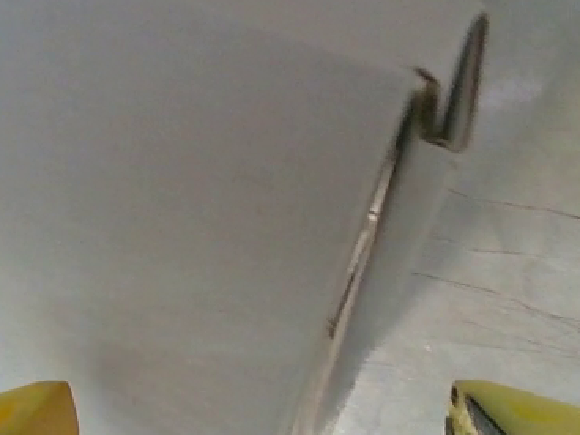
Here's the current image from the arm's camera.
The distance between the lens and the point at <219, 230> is 0.08m.
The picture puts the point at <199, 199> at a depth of 0.08m.
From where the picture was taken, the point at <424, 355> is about 0.14m away.
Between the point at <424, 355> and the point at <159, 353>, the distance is 0.07m.
